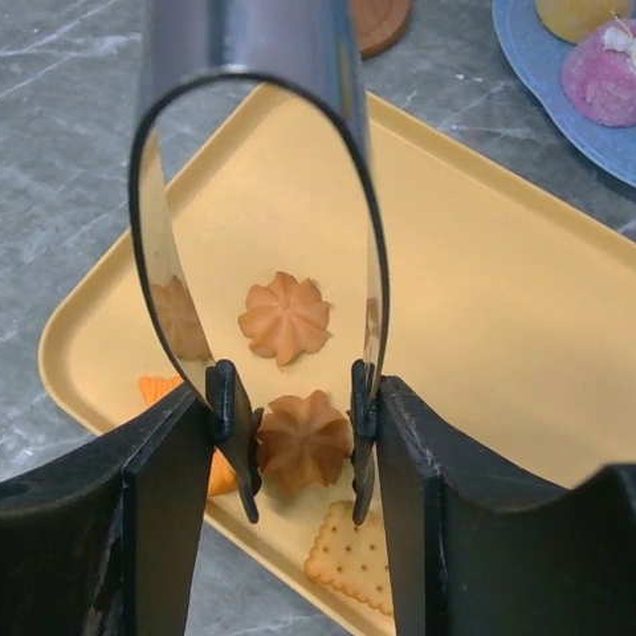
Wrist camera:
camera frame is x forward, y left, z up. where is the ridged flower-shaped biscuit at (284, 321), in centimetres? -> [27.0, 1.7, -0.3]
In the camera's frame, with x forward, y left, z up, what is the (x, y, z) position of the pink cupcake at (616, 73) in centimetres? -> [29.3, -15.2, 12.4]
